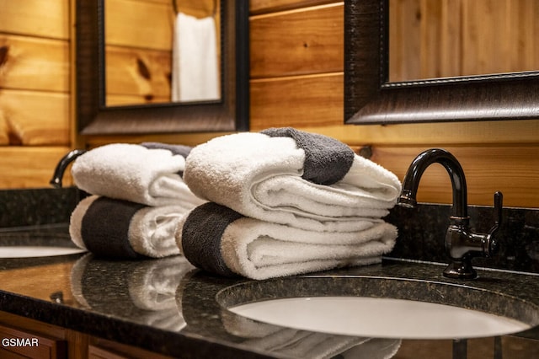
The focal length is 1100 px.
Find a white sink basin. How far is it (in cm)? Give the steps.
Position in the image: (377, 317)
Endpoints: (231, 309), (529, 327)
Size in the image = sqrt((529 - 231)^2 + (327 - 309)^2) = 299 px
Real size: about 40.0 cm
Distance = focal length * real size / size in the image = 1100 * 40.0 / 299 = 147.2 cm
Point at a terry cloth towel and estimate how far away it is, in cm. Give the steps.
Position in the image: (275, 244)
Endpoints: (176, 239), (392, 248)
Size in the image = sqrt((392 - 176)^2 + (248 - 239)^2) = 216 px
Real size: about 30.4 cm
Distance = focal length * real size / size in the image = 1100 * 30.4 / 216 = 154.8 cm
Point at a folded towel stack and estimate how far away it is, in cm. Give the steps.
Position in the image: (285, 206)
Endpoints: (183, 217), (392, 206)
Size in the image = sqrt((392 - 183)^2 + (217 - 206)^2) = 209 px
Real size: about 29.5 cm
Distance = focal length * real size / size in the image = 1100 * 29.5 / 209 = 155.3 cm
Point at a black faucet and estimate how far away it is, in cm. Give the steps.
Position in the image: (458, 217)
Endpoints: (423, 152), (475, 276)
Size in the image = sqrt((475 - 423)^2 + (276 - 152)^2) = 134 px
Real size: about 18.7 cm
Distance = focal length * real size / size in the image = 1100 * 18.7 / 134 = 153.5 cm
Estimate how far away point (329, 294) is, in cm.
154.3
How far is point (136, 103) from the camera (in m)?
2.168
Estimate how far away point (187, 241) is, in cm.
157.1
